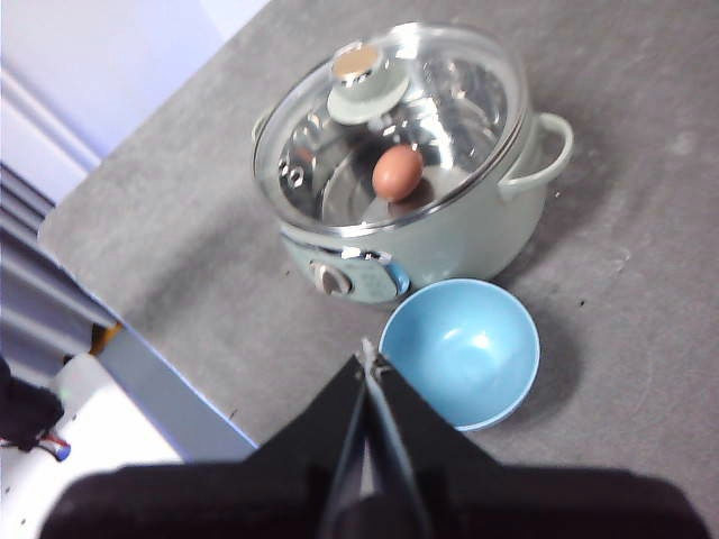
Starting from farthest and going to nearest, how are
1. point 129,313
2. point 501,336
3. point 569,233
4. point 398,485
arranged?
point 129,313 > point 569,233 > point 501,336 > point 398,485

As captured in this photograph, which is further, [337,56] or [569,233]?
[569,233]

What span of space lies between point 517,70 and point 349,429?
1.187 feet

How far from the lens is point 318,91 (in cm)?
46.7

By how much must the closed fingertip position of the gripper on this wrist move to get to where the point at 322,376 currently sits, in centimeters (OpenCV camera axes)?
(-4.2, 7.5, 33.4)

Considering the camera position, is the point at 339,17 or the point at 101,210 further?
the point at 339,17

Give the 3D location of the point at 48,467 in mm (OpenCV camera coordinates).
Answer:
(-329, 206, 521)

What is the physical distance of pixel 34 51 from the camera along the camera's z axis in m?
1.192

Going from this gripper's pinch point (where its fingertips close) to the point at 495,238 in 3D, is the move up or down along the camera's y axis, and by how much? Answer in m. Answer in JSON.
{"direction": "up", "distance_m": 0.049}

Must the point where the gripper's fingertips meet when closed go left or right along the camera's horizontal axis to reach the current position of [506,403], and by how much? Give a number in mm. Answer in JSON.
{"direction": "right", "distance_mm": 99}

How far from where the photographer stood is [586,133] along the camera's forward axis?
1.674 ft

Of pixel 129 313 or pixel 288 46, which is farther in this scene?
pixel 288 46

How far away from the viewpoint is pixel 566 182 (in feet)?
1.602

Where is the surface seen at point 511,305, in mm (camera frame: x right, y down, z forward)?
(108, 29, 383)

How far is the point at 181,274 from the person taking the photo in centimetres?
61.4

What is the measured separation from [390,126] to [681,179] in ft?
0.865

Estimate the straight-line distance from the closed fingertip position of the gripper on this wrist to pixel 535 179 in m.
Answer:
0.264

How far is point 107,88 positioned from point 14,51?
0.710 feet

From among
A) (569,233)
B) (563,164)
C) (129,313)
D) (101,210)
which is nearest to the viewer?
(563,164)

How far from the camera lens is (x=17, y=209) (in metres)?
1.320

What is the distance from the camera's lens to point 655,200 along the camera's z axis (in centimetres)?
44.5

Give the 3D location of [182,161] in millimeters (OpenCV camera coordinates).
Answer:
(-274, -158, 748)

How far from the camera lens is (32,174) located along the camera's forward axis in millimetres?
1316

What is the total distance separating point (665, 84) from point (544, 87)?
4.65 inches

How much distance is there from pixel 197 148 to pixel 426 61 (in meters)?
0.432

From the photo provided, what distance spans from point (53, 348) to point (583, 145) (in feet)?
5.417

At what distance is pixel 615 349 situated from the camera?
1.278 feet
